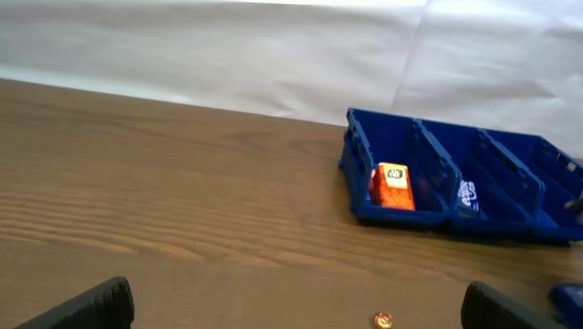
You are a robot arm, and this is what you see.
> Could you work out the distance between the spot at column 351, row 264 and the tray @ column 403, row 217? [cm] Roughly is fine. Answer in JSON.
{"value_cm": 8}
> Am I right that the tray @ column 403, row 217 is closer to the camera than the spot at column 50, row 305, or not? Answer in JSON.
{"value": false}
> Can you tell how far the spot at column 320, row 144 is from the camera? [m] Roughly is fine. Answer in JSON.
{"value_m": 0.55}
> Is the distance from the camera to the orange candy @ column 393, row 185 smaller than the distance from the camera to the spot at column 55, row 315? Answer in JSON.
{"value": false}
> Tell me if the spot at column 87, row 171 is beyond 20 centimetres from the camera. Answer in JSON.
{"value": true}
